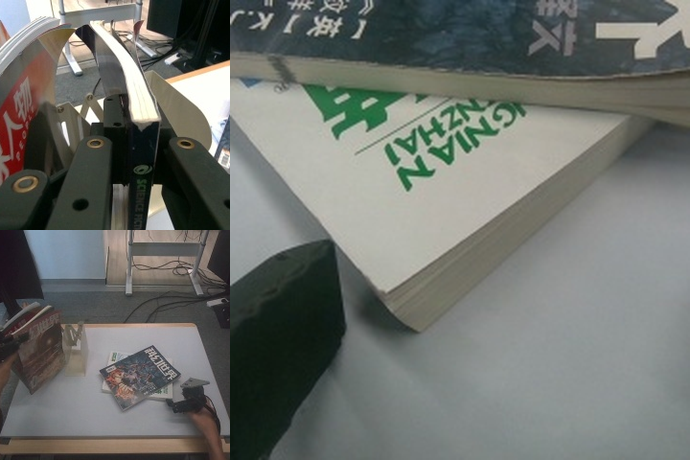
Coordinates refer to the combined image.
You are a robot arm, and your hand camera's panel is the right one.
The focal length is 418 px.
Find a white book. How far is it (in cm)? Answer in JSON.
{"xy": [420, 202], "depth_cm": 8.7}
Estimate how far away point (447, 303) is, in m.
0.095
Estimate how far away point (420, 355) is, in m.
0.092
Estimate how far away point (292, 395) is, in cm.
6.6
